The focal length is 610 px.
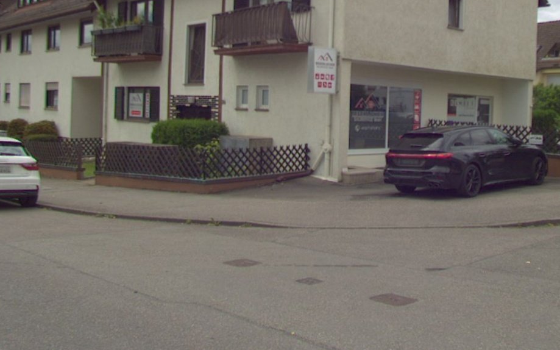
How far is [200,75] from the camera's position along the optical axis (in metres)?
19.7

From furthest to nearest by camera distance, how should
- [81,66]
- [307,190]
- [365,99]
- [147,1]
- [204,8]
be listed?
[81,66] → [147,1] → [204,8] → [365,99] → [307,190]

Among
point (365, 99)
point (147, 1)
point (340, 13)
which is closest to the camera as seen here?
point (340, 13)

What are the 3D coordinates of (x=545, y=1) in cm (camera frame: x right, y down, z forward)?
(980, -617, 2136)

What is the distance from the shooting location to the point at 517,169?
44.2ft

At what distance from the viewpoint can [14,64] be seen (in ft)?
109

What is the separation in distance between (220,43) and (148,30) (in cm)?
475

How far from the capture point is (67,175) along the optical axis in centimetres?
1651

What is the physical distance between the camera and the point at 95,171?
17.0 meters

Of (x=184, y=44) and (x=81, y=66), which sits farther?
(x=81, y=66)

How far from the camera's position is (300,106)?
16055 millimetres

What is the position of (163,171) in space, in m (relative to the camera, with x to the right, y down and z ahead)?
(-2.75, -0.12, 14.74)

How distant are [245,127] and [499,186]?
26.1 ft

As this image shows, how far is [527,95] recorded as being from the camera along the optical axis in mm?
21255

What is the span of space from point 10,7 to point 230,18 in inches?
910

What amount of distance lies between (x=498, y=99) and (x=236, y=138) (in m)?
10.6

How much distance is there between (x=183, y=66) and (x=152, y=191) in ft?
29.5

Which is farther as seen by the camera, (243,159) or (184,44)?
(184,44)

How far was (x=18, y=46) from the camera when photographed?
3278cm

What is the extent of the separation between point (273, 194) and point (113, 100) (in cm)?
1445

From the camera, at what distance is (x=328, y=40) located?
14629mm

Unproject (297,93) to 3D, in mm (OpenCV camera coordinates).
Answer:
(490, -2105, 16124)

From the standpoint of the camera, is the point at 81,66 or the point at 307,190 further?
the point at 81,66
